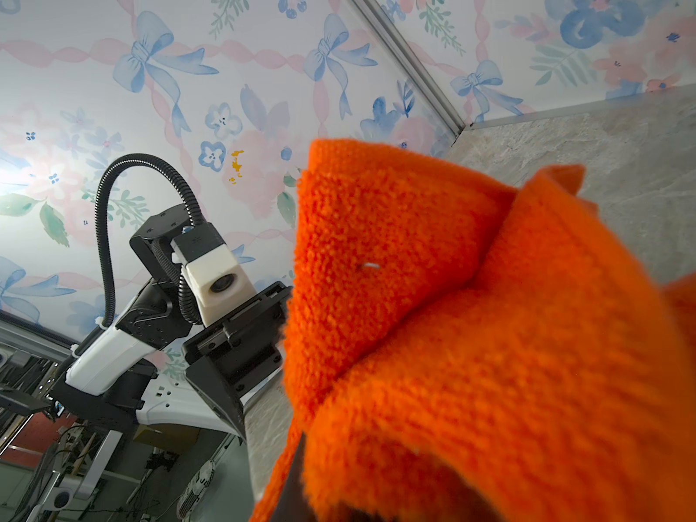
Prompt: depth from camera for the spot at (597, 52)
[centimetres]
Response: around 47.5 cm

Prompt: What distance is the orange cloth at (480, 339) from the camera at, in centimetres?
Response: around 5.7 cm

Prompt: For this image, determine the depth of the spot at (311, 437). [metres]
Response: around 0.061 m

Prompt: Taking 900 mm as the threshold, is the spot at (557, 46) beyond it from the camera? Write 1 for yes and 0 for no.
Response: 0

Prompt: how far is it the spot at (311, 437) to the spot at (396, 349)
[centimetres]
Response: around 2.5 cm

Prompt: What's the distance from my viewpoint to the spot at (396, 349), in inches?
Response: around 2.5 in

